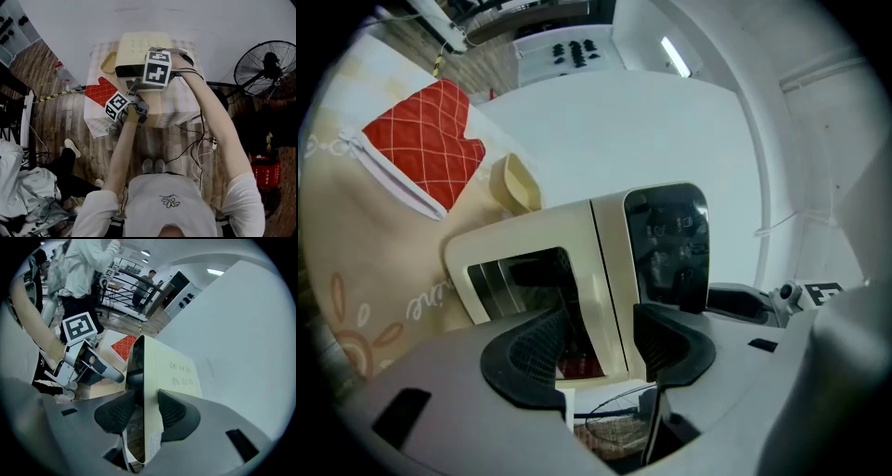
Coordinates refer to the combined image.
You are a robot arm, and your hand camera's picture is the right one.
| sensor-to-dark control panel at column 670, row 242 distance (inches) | 4 |
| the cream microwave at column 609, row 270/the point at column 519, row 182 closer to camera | cream microwave at column 609, row 270 |
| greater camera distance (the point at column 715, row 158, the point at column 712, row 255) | point at column 712, row 255 |
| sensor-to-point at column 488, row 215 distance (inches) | 8 |
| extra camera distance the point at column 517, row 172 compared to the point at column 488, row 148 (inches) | 3 |
